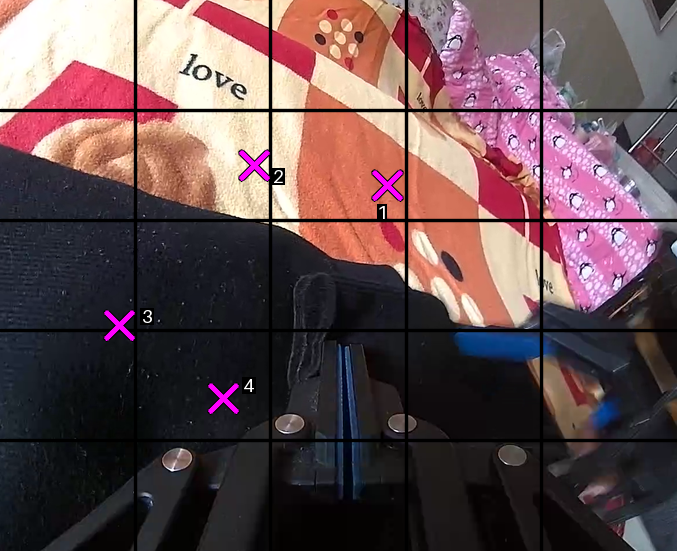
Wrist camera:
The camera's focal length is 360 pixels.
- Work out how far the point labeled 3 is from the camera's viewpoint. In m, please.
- Close to 0.081 meters.
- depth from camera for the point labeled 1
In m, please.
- That's 0.300 meters.
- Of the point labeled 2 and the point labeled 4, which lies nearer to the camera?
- The closer one is the point labeled 4.
